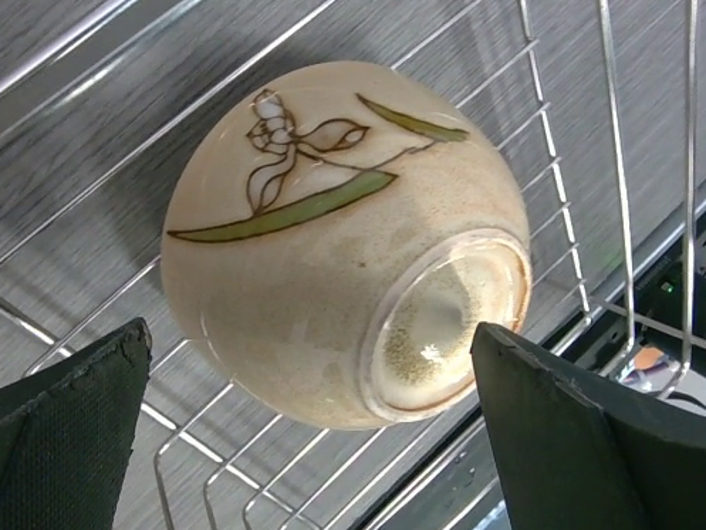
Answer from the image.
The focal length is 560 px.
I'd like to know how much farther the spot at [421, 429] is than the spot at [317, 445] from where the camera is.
The gap is 5.1 centimeters.
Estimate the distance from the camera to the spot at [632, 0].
26.7 centimeters.
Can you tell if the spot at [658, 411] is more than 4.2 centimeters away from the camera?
Yes
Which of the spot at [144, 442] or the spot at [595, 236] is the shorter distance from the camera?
The spot at [144, 442], by the look of it.
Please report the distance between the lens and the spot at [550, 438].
It's 10.2 centimeters away.
